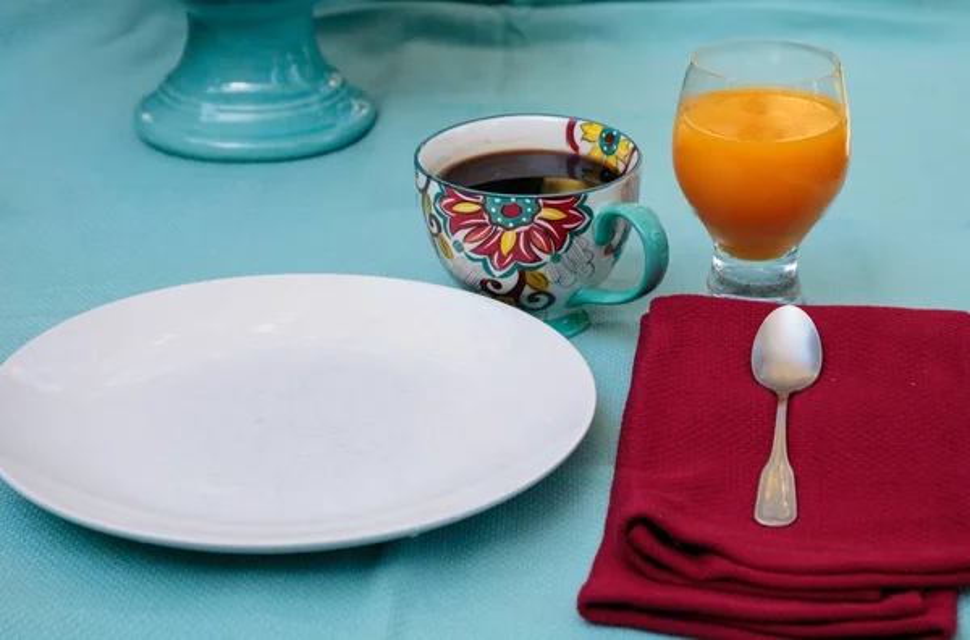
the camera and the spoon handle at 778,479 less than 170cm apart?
Yes
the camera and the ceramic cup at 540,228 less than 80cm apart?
No
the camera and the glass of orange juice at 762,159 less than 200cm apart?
Yes
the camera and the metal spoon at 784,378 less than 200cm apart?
Yes
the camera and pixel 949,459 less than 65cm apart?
No
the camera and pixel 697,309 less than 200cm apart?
Yes
